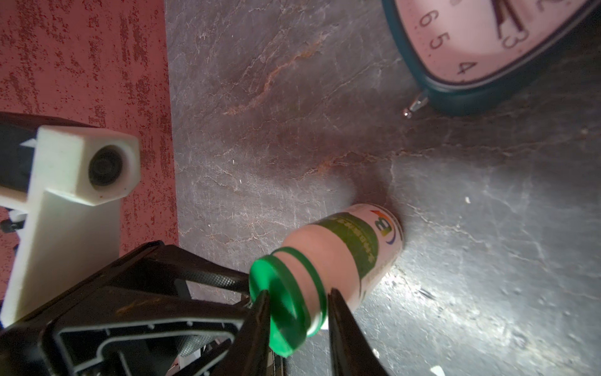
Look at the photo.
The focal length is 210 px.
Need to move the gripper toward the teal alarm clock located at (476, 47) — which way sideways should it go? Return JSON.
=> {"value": "right"}
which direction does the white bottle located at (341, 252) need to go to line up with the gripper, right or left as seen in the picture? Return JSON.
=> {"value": "left"}
